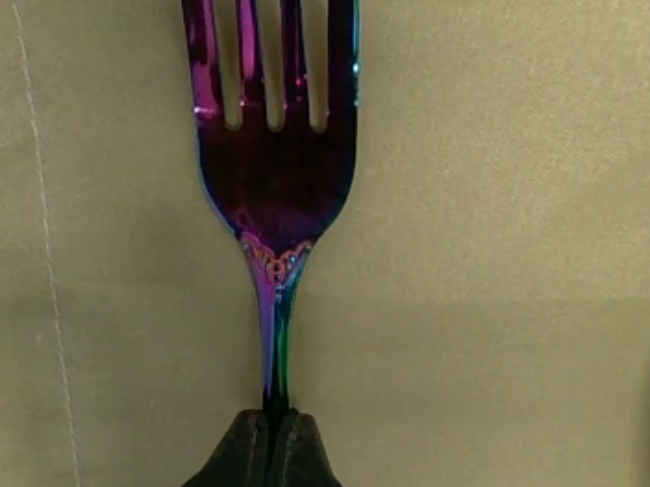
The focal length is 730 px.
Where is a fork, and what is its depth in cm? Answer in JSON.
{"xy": [275, 178], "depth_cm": 11.8}
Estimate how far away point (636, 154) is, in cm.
13.0
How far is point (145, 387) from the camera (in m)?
0.145
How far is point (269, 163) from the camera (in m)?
0.118
